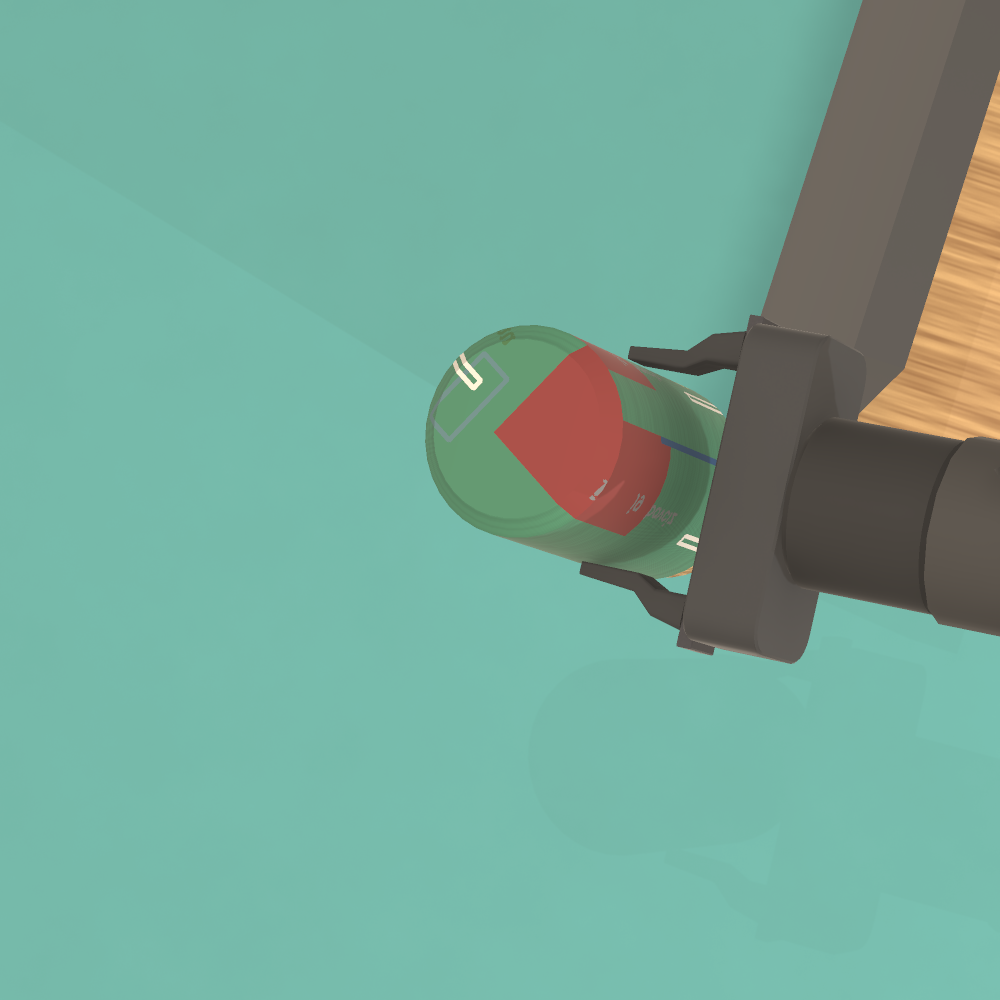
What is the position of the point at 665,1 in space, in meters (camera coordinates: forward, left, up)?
(2.396, -0.100, 0.301)

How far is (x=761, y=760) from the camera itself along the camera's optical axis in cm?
235.7

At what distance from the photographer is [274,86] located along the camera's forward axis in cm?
238.7

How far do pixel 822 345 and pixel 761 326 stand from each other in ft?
0.082

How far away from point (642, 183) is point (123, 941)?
21.54 inches

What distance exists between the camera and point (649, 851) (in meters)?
2.351

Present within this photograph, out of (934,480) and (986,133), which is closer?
(934,480)

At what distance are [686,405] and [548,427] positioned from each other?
84 mm

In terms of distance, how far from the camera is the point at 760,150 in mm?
2389

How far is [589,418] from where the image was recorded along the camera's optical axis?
4.429ft

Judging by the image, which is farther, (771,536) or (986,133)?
(986,133)

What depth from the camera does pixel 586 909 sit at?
2348 millimetres

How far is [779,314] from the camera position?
214.2 cm

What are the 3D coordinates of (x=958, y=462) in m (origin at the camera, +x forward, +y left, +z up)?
(1.343, -0.155, 0.013)

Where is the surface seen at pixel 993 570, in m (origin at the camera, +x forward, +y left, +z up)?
(1.329, -0.165, -0.024)

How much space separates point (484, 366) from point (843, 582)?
0.144 metres

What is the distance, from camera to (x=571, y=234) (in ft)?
7.817

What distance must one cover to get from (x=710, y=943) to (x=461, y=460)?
1.027m

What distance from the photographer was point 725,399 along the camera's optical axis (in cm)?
237.6

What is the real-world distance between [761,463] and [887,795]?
1013 mm
